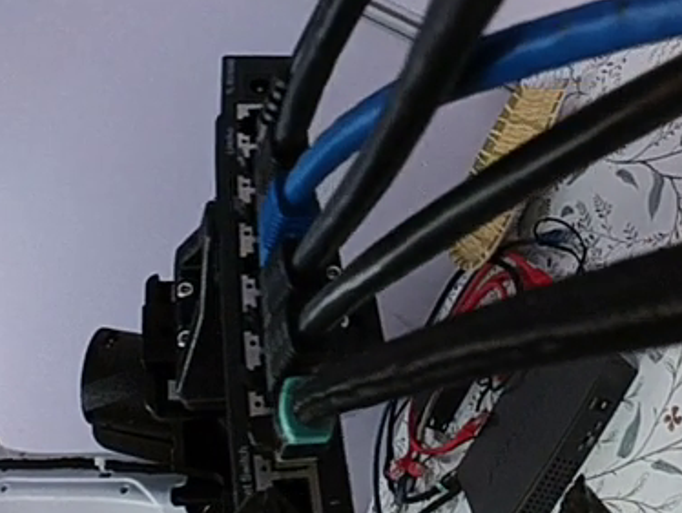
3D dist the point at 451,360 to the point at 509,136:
0.63 m.
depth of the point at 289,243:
0.12 m.
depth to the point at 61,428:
0.69 m.
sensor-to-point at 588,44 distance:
0.06 m.
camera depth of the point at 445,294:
0.73 m.
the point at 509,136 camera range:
0.65 m.
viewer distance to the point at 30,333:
0.69 m.
